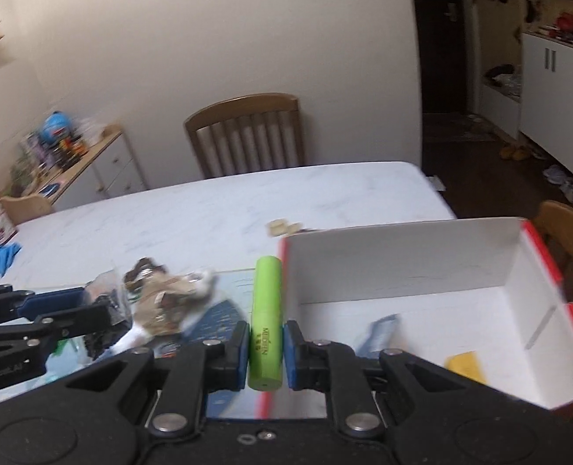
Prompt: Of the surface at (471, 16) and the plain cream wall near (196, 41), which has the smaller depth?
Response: The plain cream wall near (196, 41).

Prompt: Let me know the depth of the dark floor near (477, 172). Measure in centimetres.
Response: ~194.6 centimetres.

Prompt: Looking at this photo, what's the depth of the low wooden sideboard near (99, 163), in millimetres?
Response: ~1091 millimetres.

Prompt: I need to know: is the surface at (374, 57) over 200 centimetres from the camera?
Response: No.

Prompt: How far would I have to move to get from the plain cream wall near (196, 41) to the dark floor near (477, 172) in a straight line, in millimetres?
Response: ~1884 millimetres.

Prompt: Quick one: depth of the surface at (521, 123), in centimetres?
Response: ~193.8 centimetres.

